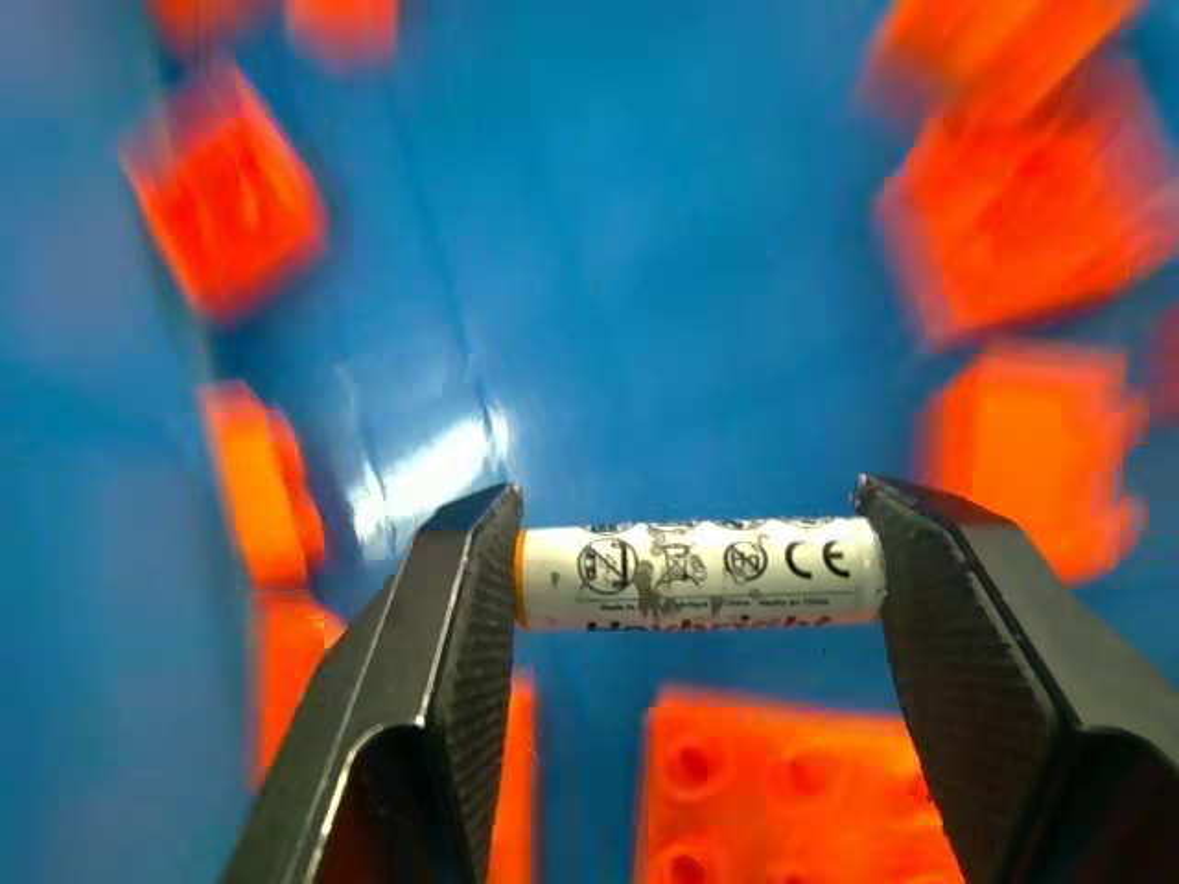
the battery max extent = 0.047 meters
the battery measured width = 0.014 meters
